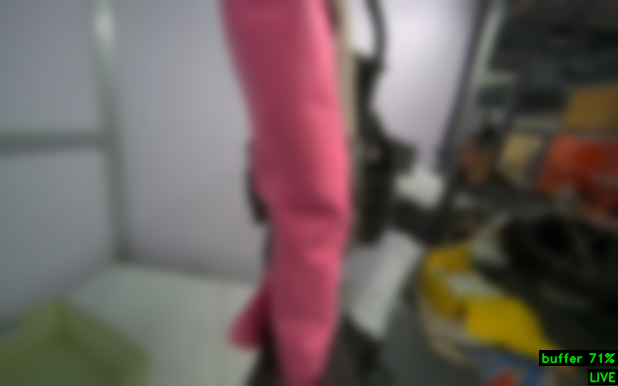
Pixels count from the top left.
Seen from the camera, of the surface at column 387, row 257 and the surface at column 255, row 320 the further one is the surface at column 387, row 257.
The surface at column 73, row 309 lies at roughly 45.6 centimetres from the camera.
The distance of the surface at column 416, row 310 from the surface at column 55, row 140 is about 109.2 centimetres.
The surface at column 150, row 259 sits 76.9 centimetres from the camera.
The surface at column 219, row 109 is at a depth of 63.5 centimetres.
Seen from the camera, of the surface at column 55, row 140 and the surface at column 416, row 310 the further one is the surface at column 416, row 310.
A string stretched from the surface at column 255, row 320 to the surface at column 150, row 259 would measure 89.7 centimetres.
